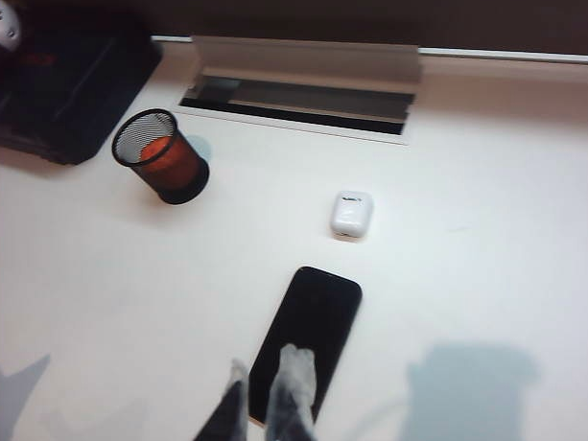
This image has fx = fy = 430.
Question: Looking at this photo, what's the depth of the cup at pixel column 159, row 154?
[A] 28.4 cm [B] 53.6 cm
Answer: B

Question: Depth of the case at pixel column 352, row 212 from the viewer?
[A] 50.1 cm [B] 12.3 cm [C] 101.4 cm [D] 24.8 cm
Answer: A

Question: How big is the depth gap between the point at column 305, row 122 and the point at column 512, row 8?
[A] 13.3 cm [B] 4.0 cm [C] 7.3 cm
Answer: A

Question: Tell me if the point at column 477, row 207 is beyond 90 cm from the camera.
[A] No [B] Yes
Answer: A

Question: Compute the norm of the vector from the case at pixel column 352, row 212 to the cup at pixel column 159, row 154.
[A] 24.5 cm [B] 99.3 cm [C] 49.3 cm [D] 12.1 cm
Answer: A

Question: What's the 3D distance the point at column 512, row 8 to the point at column 339, row 150?
[A] 25.3 cm [B] 54.3 cm
Answer: A

Question: Estimate the real-world distance between the point at column 477, row 207 and the point at column 532, row 161.
[A] 13.6 cm [B] 5.2 cm [C] 22.1 cm [D] 8.4 cm
Answer: D

Question: How far does the point at column 337, row 130 lie from the point of view of this shot?
[A] 59.6 cm [B] 109.1 cm
Answer: A

